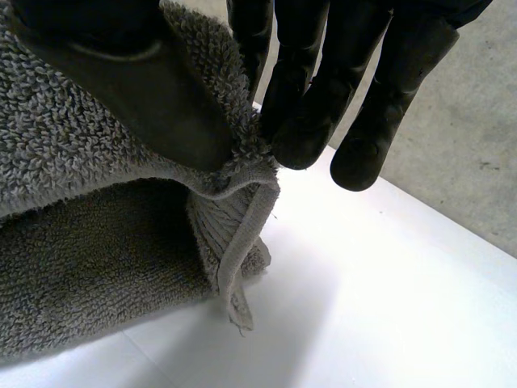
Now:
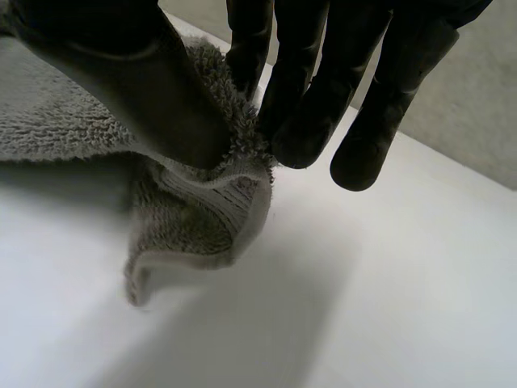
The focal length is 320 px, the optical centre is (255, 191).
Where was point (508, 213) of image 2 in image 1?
[452, 250]
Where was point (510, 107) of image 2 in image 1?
[459, 147]
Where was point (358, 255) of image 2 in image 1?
[280, 297]
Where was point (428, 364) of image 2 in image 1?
out of view
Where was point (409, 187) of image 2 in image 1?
[353, 222]
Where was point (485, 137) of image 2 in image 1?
[436, 173]
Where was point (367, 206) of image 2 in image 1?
[303, 243]
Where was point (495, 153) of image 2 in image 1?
[446, 190]
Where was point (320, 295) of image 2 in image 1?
[226, 343]
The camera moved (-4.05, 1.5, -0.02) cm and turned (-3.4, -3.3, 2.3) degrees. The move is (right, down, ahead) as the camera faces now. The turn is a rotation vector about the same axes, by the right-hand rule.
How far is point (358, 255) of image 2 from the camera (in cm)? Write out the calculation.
Match in image 1: (280, 297)
Lens distortion: small
Corrected for the turn = (280, 297) rotated by (3.4, 3.3, -2.3) degrees = (302, 275)
Disparity in x = 302 - 358 = -56 px
Pixels from centre = 302 - 255 = 47 px
Depth = (focal length · move right - pixels from centre · move ahead) / disparity = (320 · (-4.05) - 47 · (-0.02)) / (-56) = (-1296 - (-0.94)) / (-56) = -1295.06 / (-56) = 23.1 cm
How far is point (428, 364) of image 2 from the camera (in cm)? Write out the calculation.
Match in image 1: out of view, so can't triangulate
Estimated depth ≈ 17.0 cm
